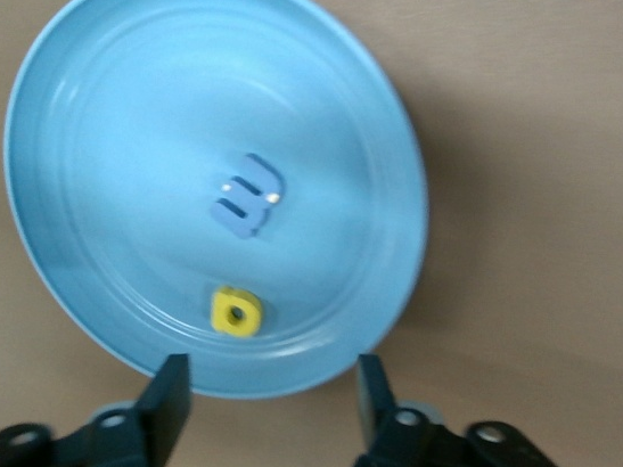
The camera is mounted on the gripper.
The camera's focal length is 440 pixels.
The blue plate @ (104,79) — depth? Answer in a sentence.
From the lens, the blue plate @ (104,79) is about 19.7 cm away.
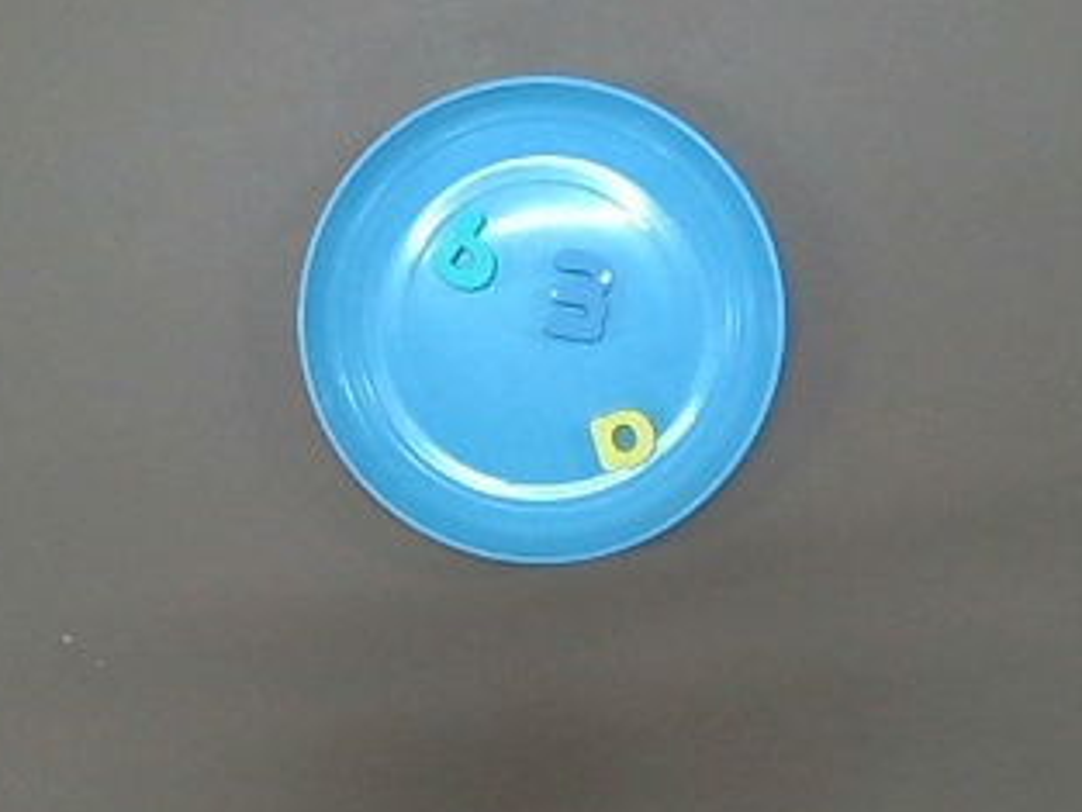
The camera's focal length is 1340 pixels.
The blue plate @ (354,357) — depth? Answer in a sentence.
From the lens, the blue plate @ (354,357) is about 55.6 cm away.
